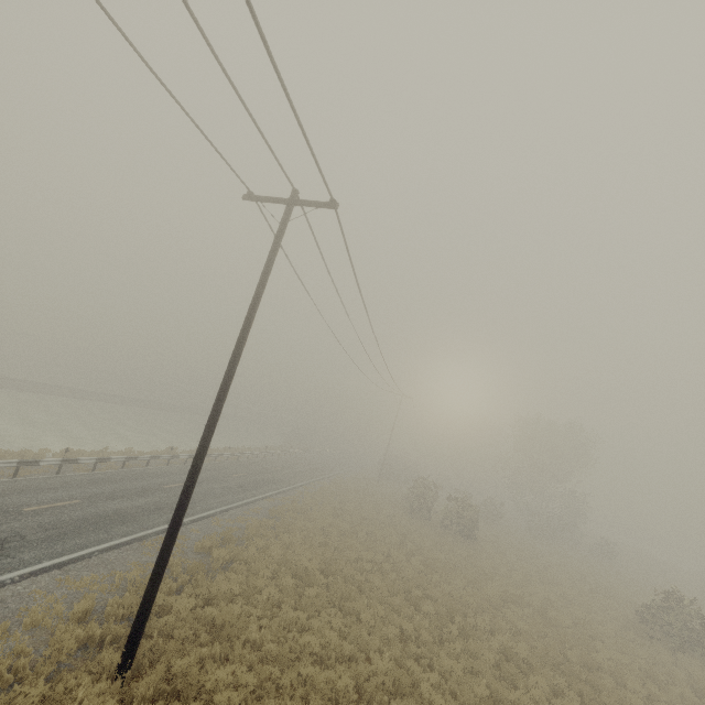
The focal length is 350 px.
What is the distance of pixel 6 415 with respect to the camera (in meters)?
29.9

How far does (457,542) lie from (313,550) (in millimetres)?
14479

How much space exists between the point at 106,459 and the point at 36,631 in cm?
1410

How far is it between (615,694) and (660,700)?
2859mm

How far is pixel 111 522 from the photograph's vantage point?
14172 mm

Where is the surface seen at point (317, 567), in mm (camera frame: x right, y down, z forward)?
(-1496, 9283, 15195)

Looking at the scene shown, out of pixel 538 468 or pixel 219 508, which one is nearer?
pixel 219 508

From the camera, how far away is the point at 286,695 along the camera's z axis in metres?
8.12

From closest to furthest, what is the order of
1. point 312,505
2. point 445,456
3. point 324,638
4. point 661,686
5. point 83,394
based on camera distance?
point 324,638
point 661,686
point 312,505
point 83,394
point 445,456

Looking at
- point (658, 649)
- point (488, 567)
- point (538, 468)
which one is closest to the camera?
point (658, 649)

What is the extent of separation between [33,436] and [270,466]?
18722 mm

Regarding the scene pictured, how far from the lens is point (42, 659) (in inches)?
288

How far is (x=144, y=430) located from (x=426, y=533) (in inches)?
1336

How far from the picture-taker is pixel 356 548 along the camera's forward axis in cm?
1862

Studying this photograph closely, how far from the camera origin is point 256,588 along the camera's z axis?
12.7 metres

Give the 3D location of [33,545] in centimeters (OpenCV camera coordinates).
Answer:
(-1011, 613, 1117)

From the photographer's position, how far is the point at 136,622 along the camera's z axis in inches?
305

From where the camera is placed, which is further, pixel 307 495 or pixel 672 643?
pixel 307 495

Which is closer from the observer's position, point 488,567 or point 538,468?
point 488,567
